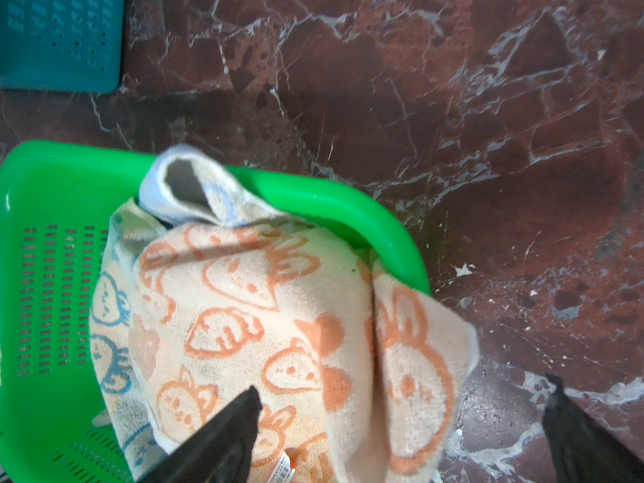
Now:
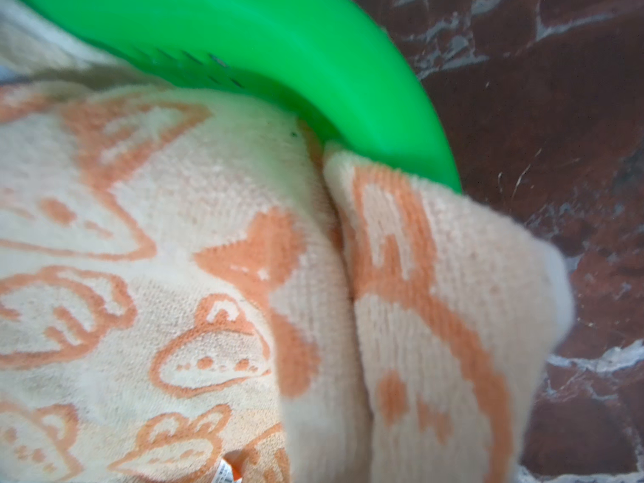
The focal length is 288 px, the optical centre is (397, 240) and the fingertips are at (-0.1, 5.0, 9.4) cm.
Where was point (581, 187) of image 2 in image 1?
[573, 256]
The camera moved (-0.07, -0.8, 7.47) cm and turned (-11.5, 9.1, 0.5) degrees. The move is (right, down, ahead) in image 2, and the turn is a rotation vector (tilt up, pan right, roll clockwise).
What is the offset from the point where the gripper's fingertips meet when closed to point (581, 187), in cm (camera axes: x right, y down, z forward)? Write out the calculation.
Same point in image 1: (573, 256)
Lens distortion: small
With the camera's turn undone = (573, 256) rotated by (11.5, -9.1, -0.5) degrees = (516, 198)
Parallax in x = 516 - 581 = -65 px
Pixels from centre = 516 - 397 = 119 px
Depth = (focal length * move right - pixels from centre * move ahead) / parallax = (288 * (-0.07) - 119 * 7.47) / (-65) = (-20.16 - 888.93) / (-65) = -909.09 / (-65) = 14.0 cm
Right of the camera ≈ 9.0 cm
Down from the camera ≈ -2.4 cm
From the fingertips = (right, down, depth) - fingertips = (9.0, -2.4, 14.0) - (-0.1, 5.0, 9.4) = (9.1, -7.4, 4.6) cm
Between the fingers? no
